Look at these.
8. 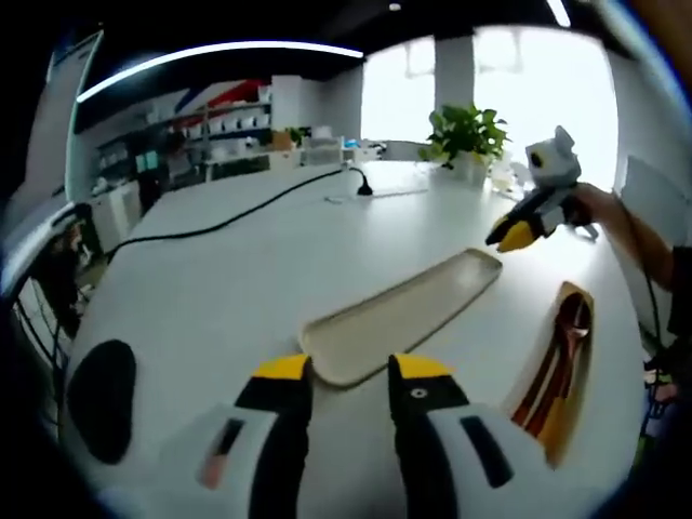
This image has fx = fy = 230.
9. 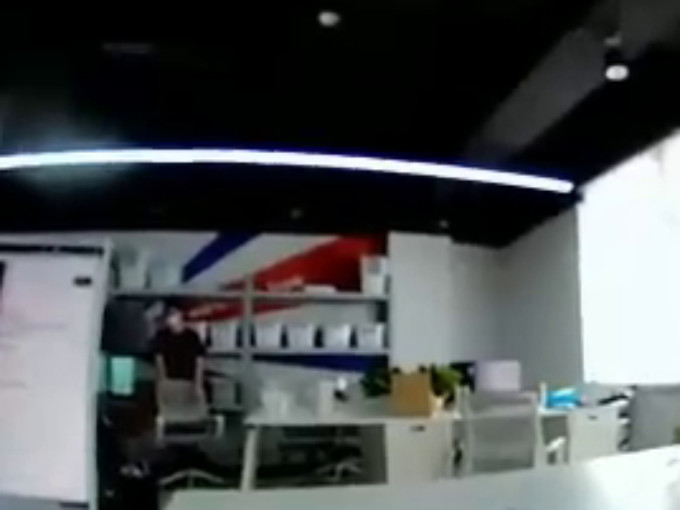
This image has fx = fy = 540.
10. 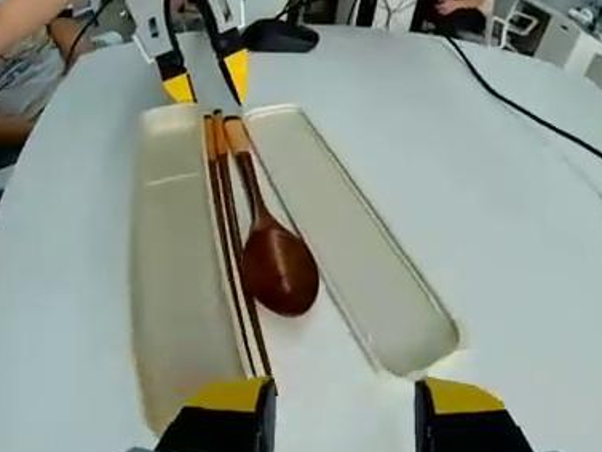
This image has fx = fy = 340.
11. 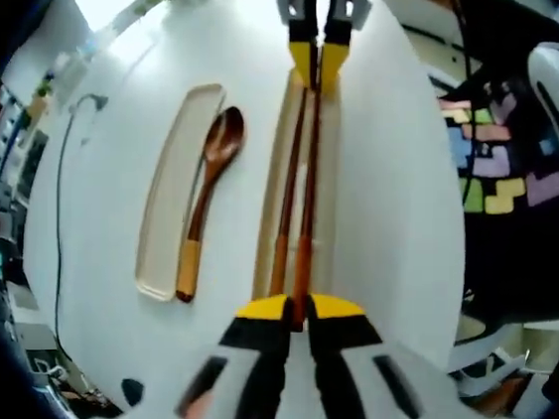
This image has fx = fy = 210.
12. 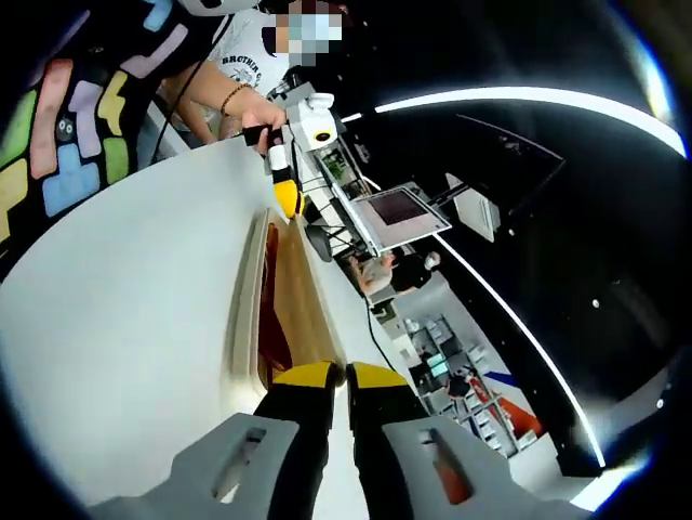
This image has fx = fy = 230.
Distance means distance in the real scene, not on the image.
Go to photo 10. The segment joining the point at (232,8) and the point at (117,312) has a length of 9.4 inches.
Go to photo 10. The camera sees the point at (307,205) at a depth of 8.7 inches.
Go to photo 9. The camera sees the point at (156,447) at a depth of 148.3 inches.
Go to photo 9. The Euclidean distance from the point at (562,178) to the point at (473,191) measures 41.9 inches.
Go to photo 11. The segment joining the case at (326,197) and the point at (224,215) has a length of 3.3 inches.
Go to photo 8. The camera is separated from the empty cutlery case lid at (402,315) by 6.6 inches.
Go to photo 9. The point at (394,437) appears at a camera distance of 107.6 inches.
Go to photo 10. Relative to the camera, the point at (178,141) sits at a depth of 10.1 inches.
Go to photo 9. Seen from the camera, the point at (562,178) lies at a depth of 160.9 inches.
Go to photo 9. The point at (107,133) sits 147.1 inches from the camera.
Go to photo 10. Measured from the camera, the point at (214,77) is 12.8 inches away.
